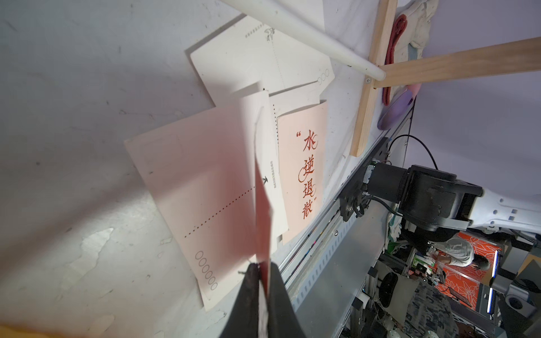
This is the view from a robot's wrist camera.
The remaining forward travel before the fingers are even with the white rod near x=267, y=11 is 3.3 inches.
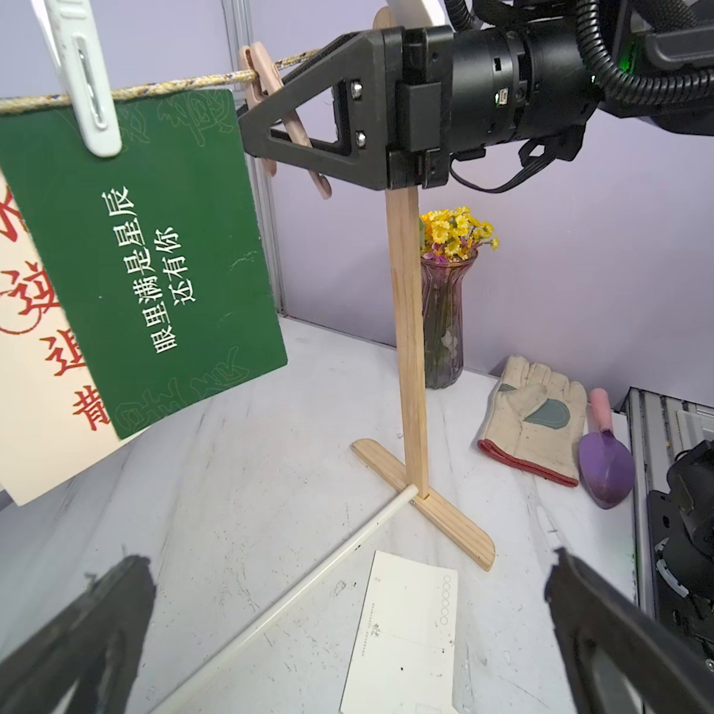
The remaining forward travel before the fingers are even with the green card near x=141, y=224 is 5.6 inches.
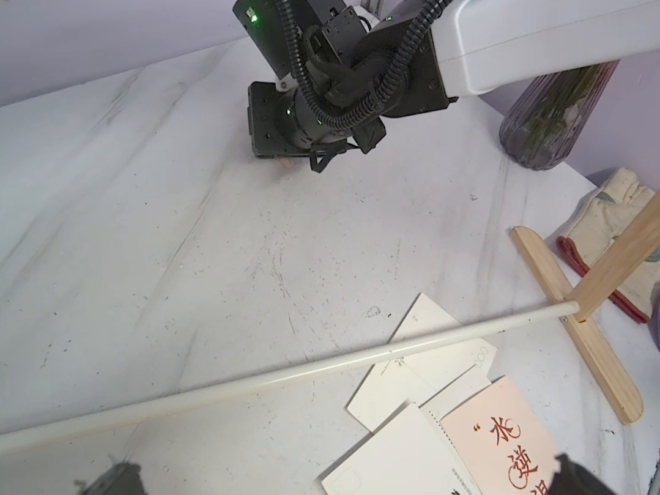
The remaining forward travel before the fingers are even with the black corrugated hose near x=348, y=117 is 10.0 inches.
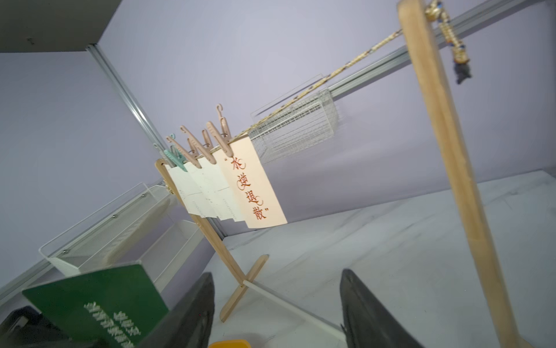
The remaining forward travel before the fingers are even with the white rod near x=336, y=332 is 6.4 inches.
